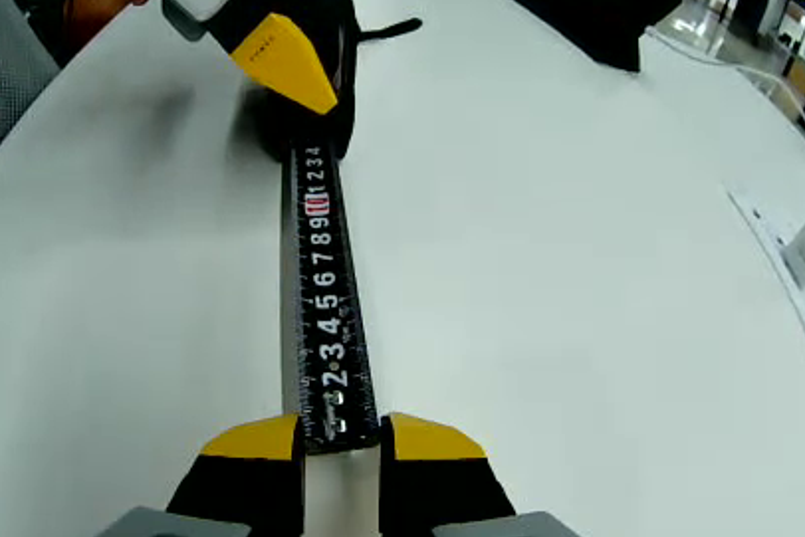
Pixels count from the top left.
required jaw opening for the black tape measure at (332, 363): 2 cm
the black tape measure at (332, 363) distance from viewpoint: 12 cm
